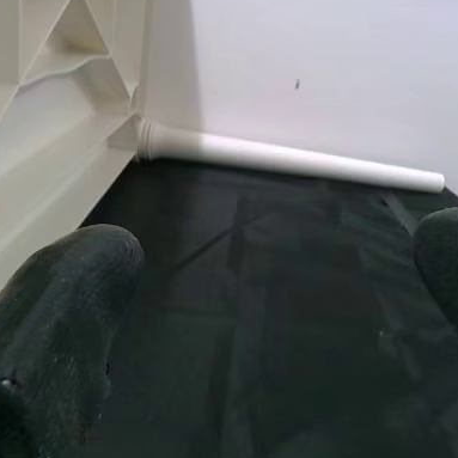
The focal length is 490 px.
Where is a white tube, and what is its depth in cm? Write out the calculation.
Pixel: (160, 140)
Endpoints: (140, 138), (434, 192)
Apparent span = sqrt((434 - 140)^2 + (192 - 138)^2) = 299 px
Actual span ≈ 39.3 cm
Depth = focal length * actual span / apparent span = 490 * 39.3 / 299 = 64.4 cm
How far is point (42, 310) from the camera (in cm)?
6.7
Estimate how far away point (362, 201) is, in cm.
61.8
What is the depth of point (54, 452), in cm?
6.4
